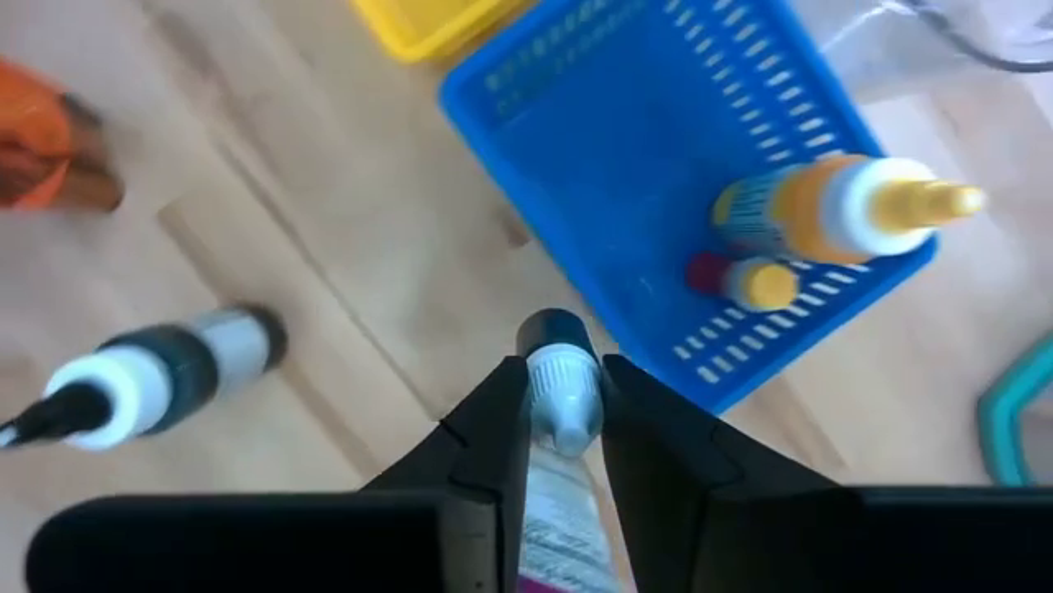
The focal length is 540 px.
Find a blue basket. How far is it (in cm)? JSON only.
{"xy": [630, 101], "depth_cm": 23.5}
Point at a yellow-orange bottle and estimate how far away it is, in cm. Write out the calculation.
Position in the image: (849, 208)
Edge pixels: (848, 157), (848, 262)
Apparent size = 262 - 157 = 105 px
Real size ~ 3.1 cm
Distance from the camera = focal length * real size / apparent size = 540 * 3.1 / 105 = 15.9 cm
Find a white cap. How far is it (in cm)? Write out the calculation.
Position in the image: (565, 369)
Edge pixels: (560, 343), (572, 457)
Apparent size = sqrt((572 - 560)**2 + (457 - 343)**2) = 115 px
Real size ~ 2.2 cm
Distance from the camera = focal length * real size / apparent size = 540 * 2.2 / 115 = 10.3 cm
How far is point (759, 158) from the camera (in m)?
0.236
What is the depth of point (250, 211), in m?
0.240
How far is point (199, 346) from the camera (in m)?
0.183
